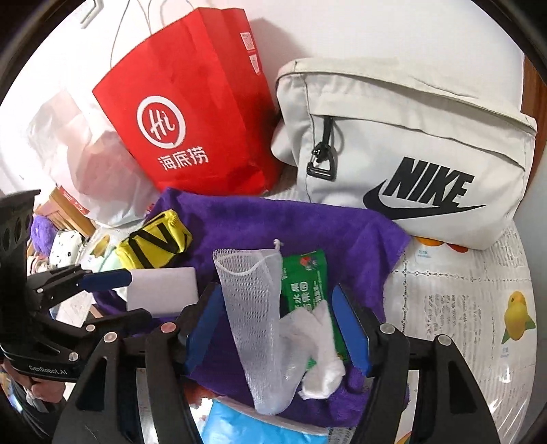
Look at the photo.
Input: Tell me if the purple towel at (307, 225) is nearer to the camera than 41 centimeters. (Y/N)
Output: Y
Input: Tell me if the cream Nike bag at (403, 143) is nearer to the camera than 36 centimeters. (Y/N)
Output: Y
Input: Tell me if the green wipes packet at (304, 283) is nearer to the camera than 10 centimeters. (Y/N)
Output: N
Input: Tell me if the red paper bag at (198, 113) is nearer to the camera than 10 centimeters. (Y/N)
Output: N
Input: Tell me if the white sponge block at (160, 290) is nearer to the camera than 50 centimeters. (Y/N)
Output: Y
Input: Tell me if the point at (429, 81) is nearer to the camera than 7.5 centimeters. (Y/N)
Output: N
